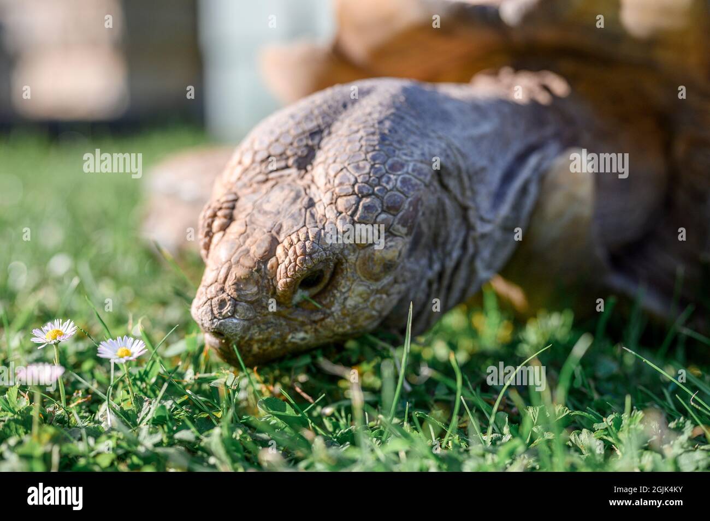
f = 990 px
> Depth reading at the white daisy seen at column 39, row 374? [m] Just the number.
0.436
